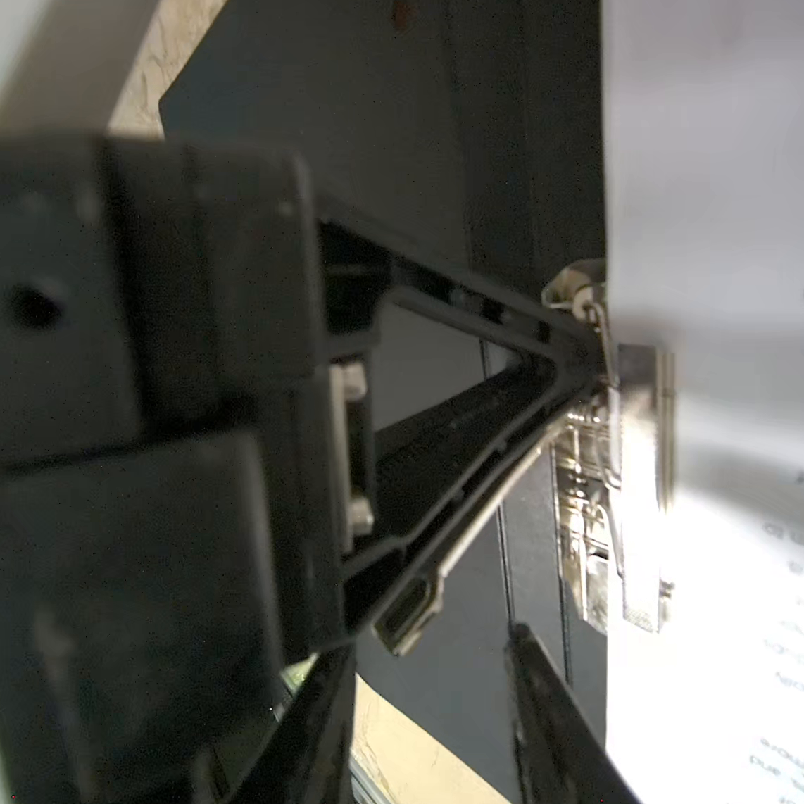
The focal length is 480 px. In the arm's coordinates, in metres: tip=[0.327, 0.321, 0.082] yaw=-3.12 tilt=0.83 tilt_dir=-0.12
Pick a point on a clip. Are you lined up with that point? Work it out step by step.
Clip: at (593, 482)
Where the gripper would land, going straight down: (588, 521)
Error right in the image ≈ 0.000 m
Error up in the image ≈ 0.012 m
Image right, in the arm's axes = (cos(yaw), sin(yaw)) = (cos(-3.12), sin(-3.12)) = (-1.000, -0.022)
Image up, in the arm's axes = (-sin(yaw), cos(yaw)) = (0.022, -1.000)
Move = error right × image right + error up × image up = 0.000 × (-1.000, -0.022) + 0.012 × (0.022, -1.000) = (0.000, -0.012) m
Goal = tip + move = (0.327, 0.321) + (0.000, -0.012) = (0.327, 0.309) m
Length of the move = √(0.000² + (-0.012)²) = 0.012 m
Lined up (within 0.02 m)? 0.012 < 0.02, so yes
